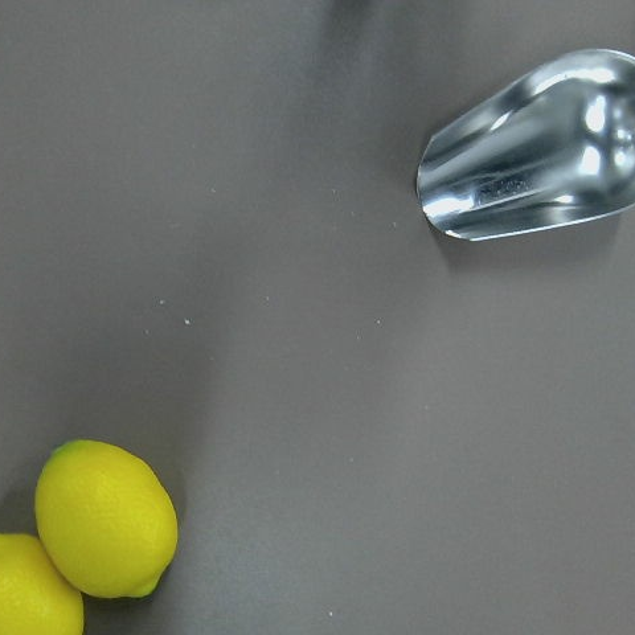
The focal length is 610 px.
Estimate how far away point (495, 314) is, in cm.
39.4
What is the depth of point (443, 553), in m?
0.387
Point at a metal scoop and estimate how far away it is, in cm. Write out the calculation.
Pixel: (550, 147)
Edge pixels: (552, 61), (592, 220)
Size in pixels = sqrt((592 - 552)^2 + (220 - 61)^2) = 164 px
Physical size ≈ 9.9 cm
Depth = focal length * physical size / size in pixels = 610 * 9.9 / 164 = 36.8 cm
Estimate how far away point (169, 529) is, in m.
0.334
